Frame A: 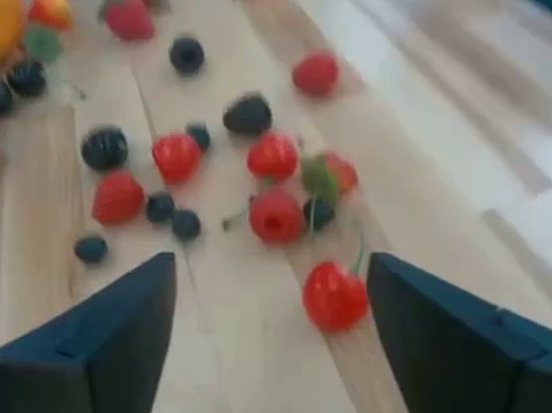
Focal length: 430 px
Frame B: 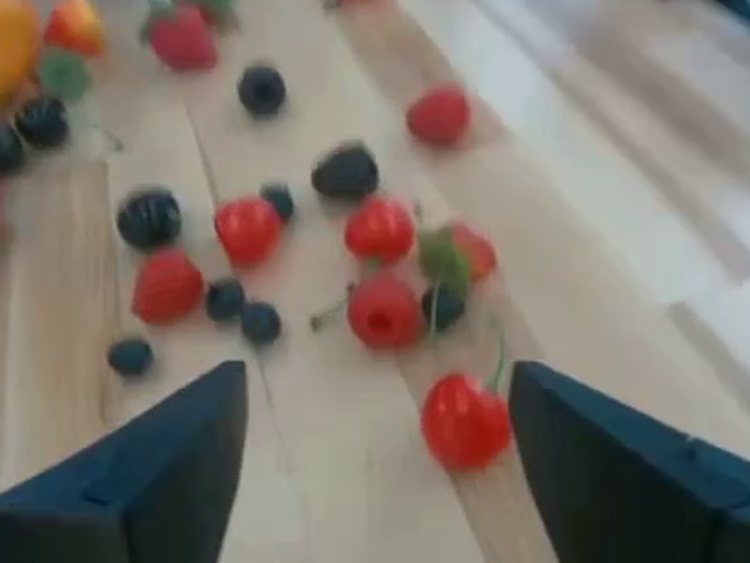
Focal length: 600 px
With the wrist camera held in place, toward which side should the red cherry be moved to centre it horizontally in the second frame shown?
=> Right.
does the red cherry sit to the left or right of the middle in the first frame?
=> Left.
